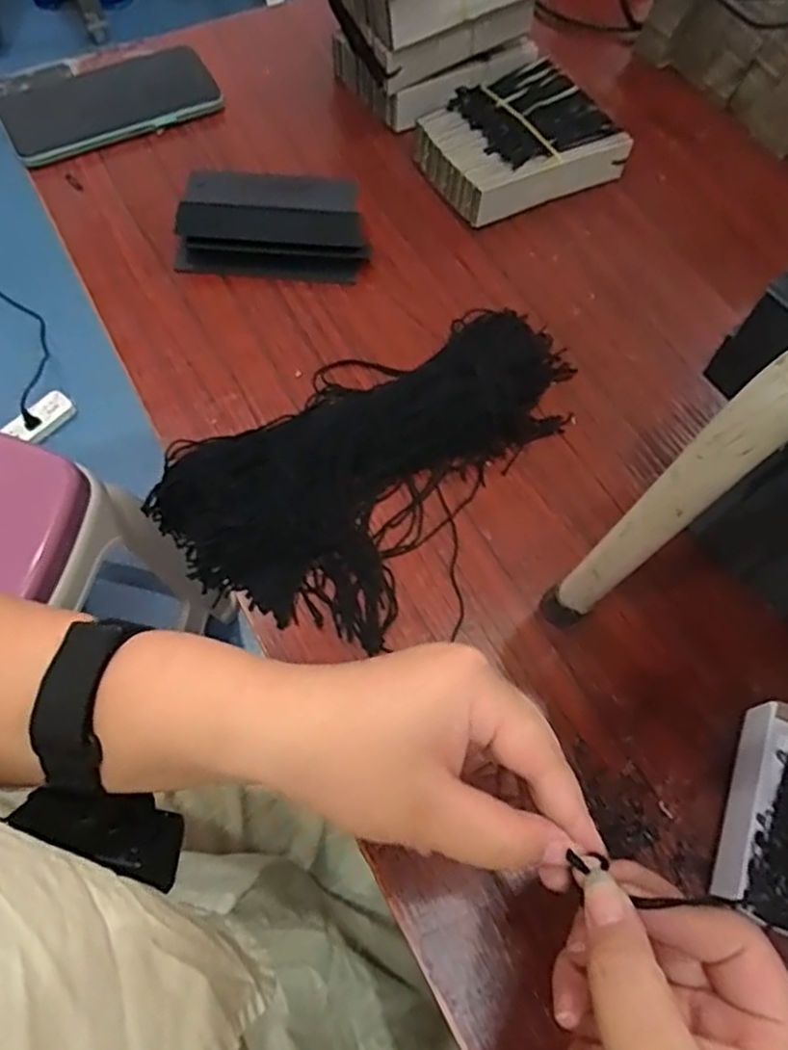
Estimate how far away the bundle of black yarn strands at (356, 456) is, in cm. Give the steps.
Endpoints: (187, 569), (575, 369)
Real size ≈ 25.9 cm
Size in pixels = √((575 − 187)² + (569 − 369)²) = 437 px
Focal length ≈ 710 px
Distance from the camera = focal length × real size ÷ size in pixels = 710 × 25.9 ÷ 437 = 42.1 cm
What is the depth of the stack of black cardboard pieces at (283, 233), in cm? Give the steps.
Endpoints: (175, 218), (364, 232)
Real size ≈ 13.4 cm
Size in pixels = √((364 − 175)² + (232 − 218)²) = 190 px
Distance from the camera = focal length × real size ÷ size in pixels = 710 × 13.4 ÷ 190 = 50.1 cm
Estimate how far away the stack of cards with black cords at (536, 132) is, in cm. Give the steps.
Endpoints: (426, 178), (603, 109)
Real size ≈ 14.2 cm
Size in pixels = √((603 − 426)² + (178 − 109)²) = 190 px
Distance from the camera = focal length × real size ÷ size in pixels = 710 × 14.2 ÷ 190 = 53.1 cm
